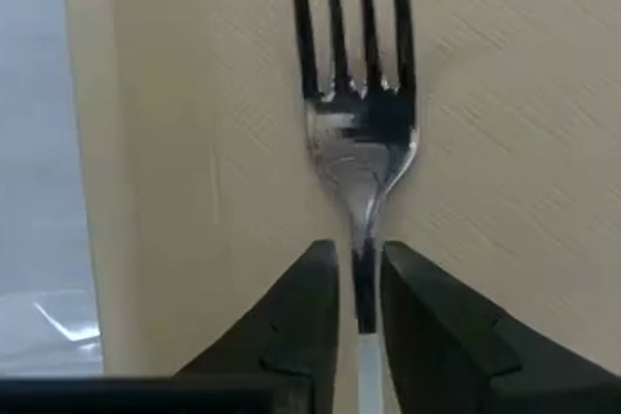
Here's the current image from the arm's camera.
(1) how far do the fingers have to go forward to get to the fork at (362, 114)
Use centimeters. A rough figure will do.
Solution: ~4 cm
